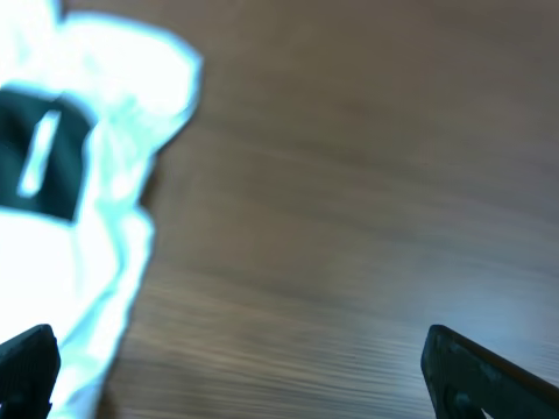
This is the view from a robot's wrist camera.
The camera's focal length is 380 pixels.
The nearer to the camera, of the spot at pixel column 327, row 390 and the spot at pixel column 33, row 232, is the spot at pixel column 33, row 232.
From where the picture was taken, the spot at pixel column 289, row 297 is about 224 mm away.
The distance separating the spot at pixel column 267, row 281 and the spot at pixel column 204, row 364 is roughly 57 mm.
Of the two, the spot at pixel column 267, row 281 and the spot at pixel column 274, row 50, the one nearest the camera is the spot at pixel column 267, row 281.
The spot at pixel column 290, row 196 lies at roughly 237 mm from the camera.
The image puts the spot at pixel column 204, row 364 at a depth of 200 mm.
